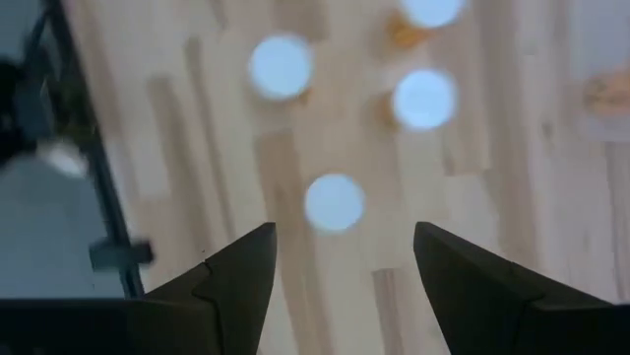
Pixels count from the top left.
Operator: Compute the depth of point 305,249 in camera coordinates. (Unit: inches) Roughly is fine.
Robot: 12 inches
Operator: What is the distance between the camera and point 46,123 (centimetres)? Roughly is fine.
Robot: 25 centimetres
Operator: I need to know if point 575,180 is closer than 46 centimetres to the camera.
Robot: Yes
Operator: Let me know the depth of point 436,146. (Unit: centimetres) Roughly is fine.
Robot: 30 centimetres
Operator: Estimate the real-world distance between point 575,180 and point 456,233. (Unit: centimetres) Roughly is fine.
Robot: 12 centimetres
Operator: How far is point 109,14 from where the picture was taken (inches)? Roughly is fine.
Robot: 11 inches
